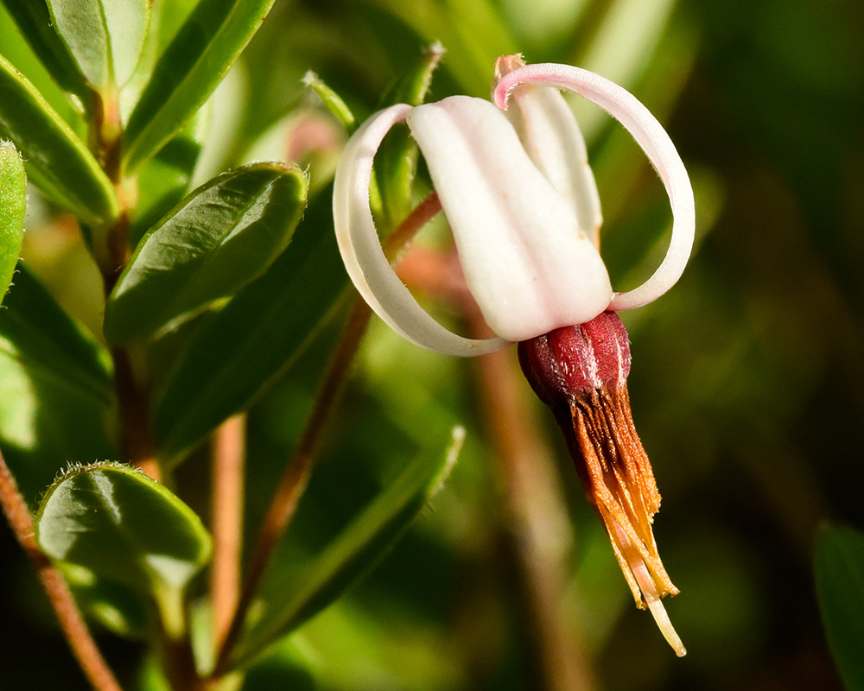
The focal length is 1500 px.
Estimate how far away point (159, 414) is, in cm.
4.0
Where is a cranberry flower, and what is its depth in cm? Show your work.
Position in the image: (536, 271)
Endpoints: (463, 98), (683, 651)
Size in pixels = √((683 - 463)² + (651 - 98)²) = 595 px
Actual size ≈ 1.4 cm
Depth = focal length · actual size / size in pixels = 1500 · 1.4 / 595 = 3.5 cm
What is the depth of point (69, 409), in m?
0.043
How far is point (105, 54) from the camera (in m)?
0.035
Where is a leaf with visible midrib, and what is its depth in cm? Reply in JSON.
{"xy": [252, 338], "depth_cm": 3.9}
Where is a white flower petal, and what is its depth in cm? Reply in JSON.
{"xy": [372, 253], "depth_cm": 3.4}
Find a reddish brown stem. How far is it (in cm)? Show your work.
Position in the image: (314, 438)
Endpoints: (213, 676), (431, 196)
Size in pixels = √((431 - 213)² + (676 - 196)²) = 527 px
Actual size ≈ 1.4 cm
Depth = focal length · actual size / size in pixels = 1500 · 1.4 / 527 = 4.0 cm
